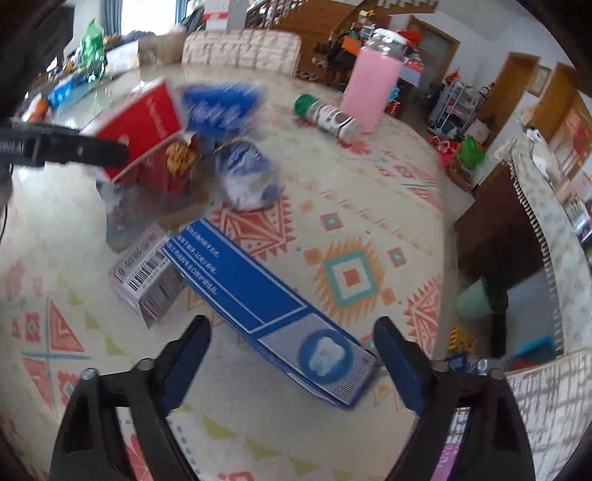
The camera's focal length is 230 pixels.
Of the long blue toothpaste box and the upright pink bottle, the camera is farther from the upright pink bottle.
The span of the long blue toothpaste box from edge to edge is 0.032 metres.
